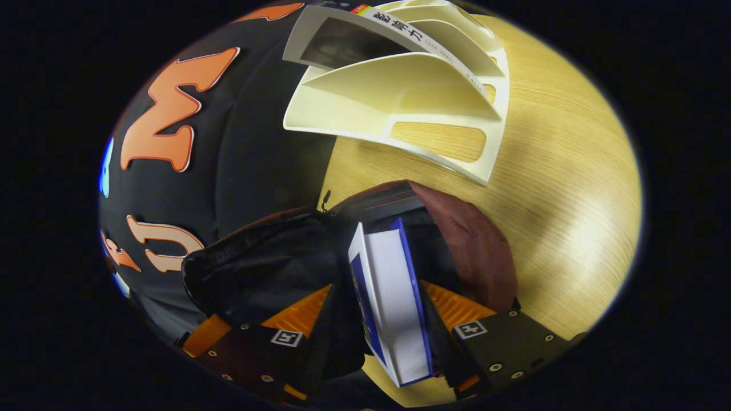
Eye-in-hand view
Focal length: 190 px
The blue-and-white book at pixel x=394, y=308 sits 0.097 metres from the camera.
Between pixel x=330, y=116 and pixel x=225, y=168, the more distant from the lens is pixel x=225, y=168.
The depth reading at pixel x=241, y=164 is 0.348 metres.
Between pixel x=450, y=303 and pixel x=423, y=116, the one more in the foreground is pixel x=450, y=303.
